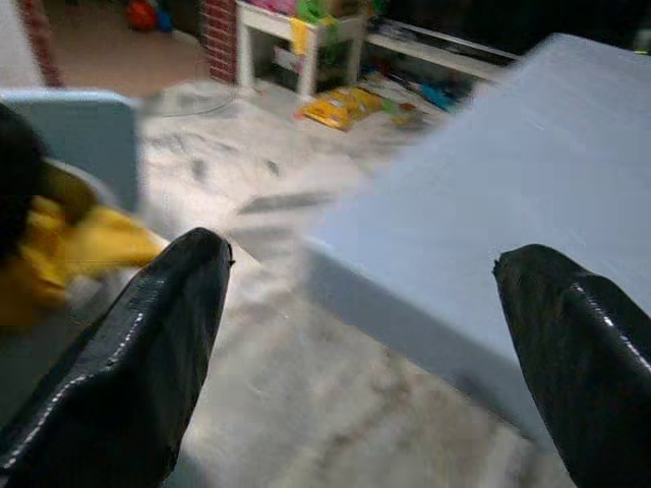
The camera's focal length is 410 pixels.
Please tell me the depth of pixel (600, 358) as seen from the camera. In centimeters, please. Roughly 6.5 cm.
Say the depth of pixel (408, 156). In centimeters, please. Roughly 28.6 cm.
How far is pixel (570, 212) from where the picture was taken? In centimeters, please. Roughly 25.5 cm.
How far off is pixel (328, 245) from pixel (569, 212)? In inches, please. Roughly 6.2 in.
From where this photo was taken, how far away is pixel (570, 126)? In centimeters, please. Roughly 37.3 cm.
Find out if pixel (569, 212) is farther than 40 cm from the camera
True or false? False.
